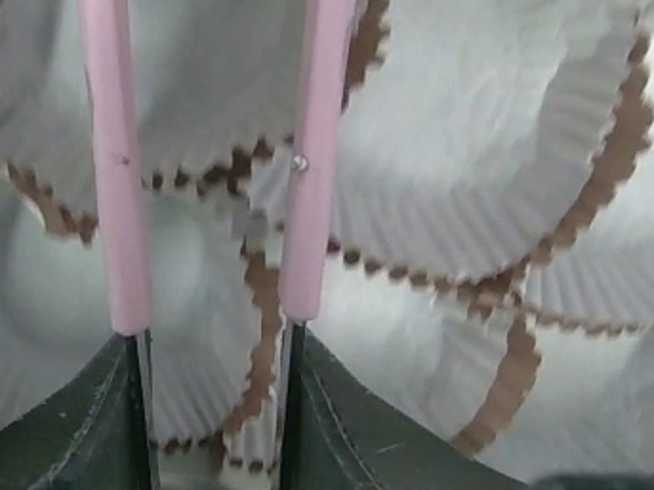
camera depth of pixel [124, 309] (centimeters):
12.8
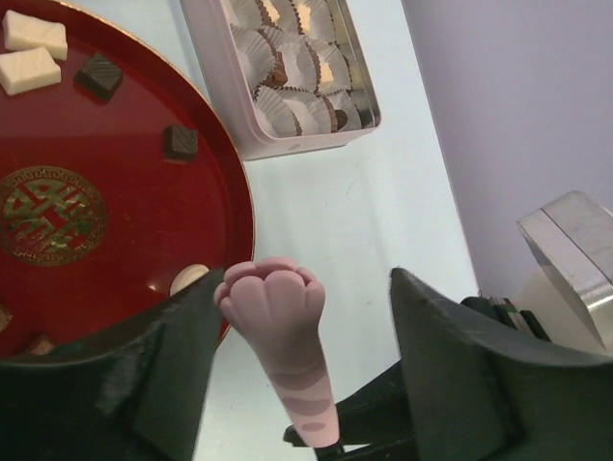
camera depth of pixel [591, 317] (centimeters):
11.4
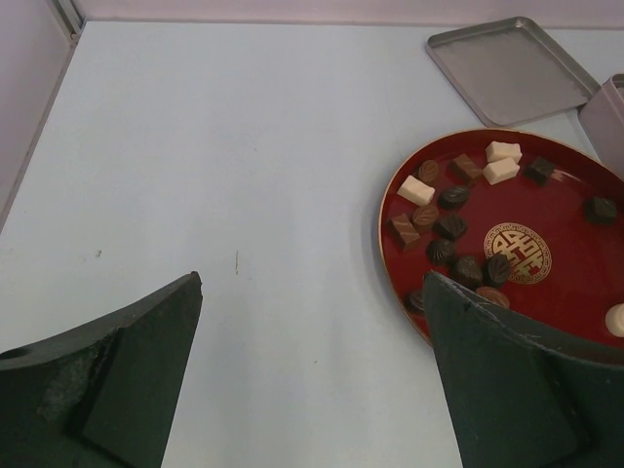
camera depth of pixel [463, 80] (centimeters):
52.4
